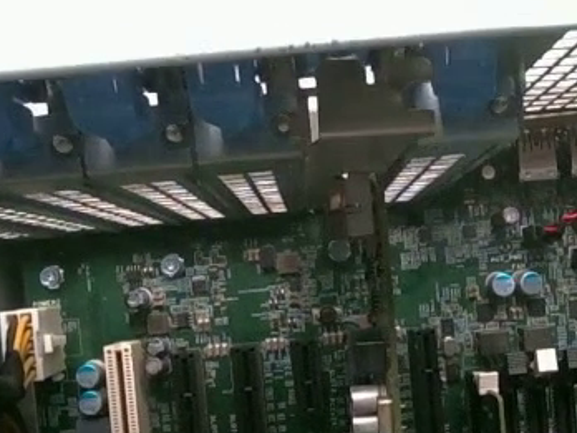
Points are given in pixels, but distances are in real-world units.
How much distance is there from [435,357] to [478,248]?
0.043 m

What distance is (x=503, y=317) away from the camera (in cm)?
22.6

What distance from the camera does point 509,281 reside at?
0.219m

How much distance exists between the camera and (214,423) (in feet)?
0.745

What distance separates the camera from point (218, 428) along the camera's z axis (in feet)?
0.744

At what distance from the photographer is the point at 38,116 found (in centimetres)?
12.4

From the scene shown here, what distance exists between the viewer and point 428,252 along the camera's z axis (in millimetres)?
230

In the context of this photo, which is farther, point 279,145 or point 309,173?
point 309,173

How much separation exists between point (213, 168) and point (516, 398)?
15.0 centimetres

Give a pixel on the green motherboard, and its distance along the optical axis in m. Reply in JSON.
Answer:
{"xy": [561, 299], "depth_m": 0.226}

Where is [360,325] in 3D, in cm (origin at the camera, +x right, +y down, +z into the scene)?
(2.6, 3.9, 22.8)

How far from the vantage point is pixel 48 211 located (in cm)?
16.9

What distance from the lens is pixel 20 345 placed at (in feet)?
0.665

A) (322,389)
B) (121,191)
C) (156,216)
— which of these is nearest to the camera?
(121,191)

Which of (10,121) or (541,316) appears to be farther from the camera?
(541,316)

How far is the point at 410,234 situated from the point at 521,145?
48mm

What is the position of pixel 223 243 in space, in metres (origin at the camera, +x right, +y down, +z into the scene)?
(-0.023, 0.010, 0.233)
